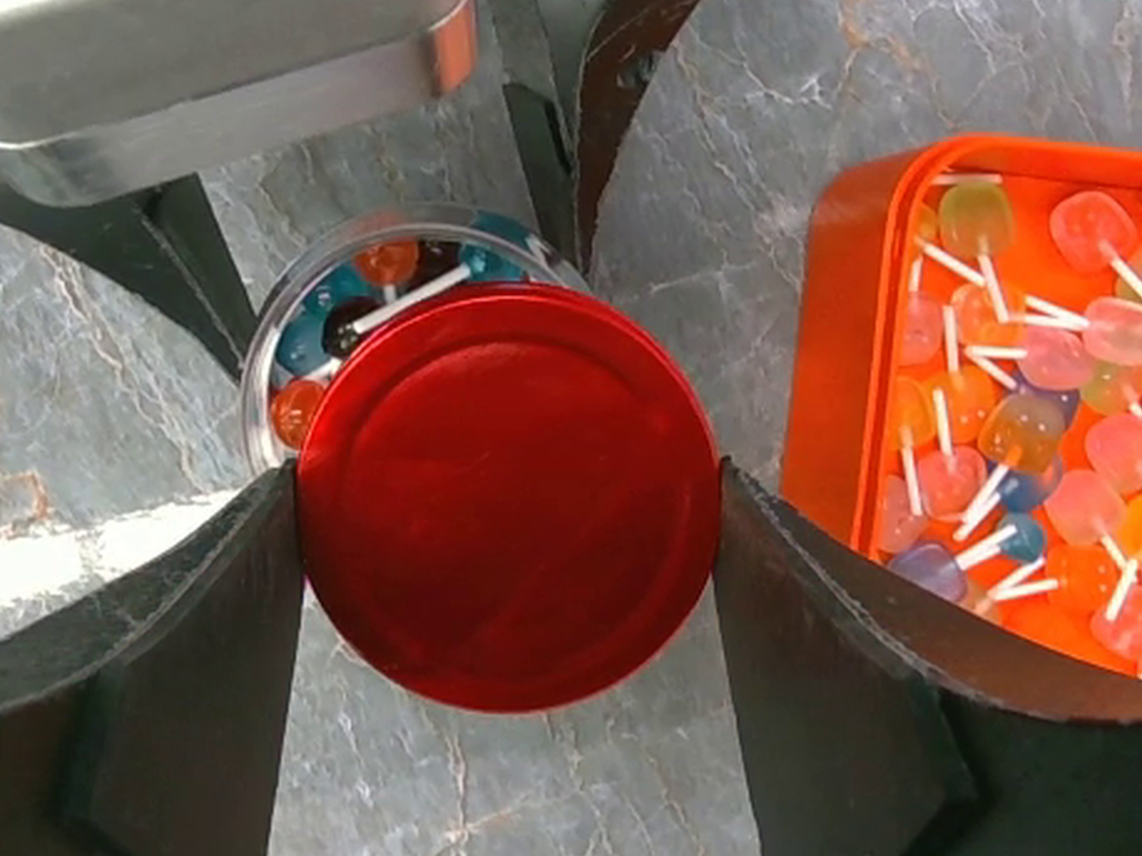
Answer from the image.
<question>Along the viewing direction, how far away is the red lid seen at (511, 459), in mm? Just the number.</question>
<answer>139</answer>
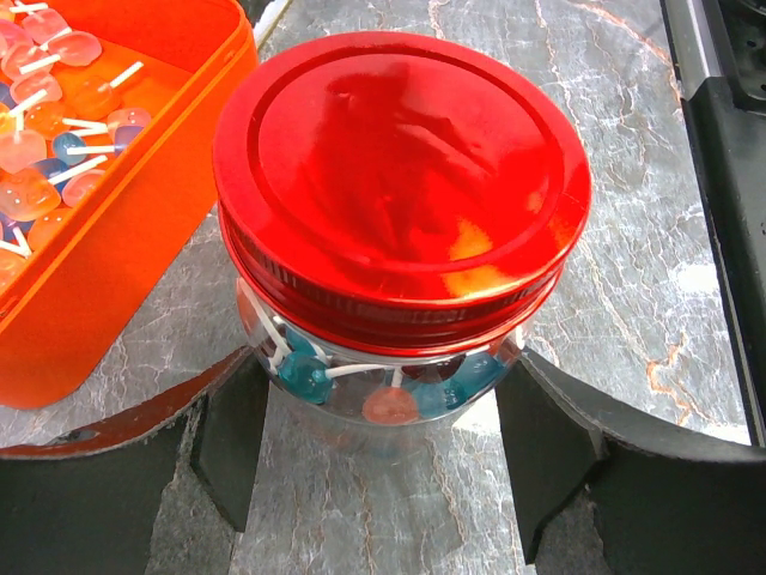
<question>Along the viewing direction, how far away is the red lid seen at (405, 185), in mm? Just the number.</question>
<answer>71</answer>
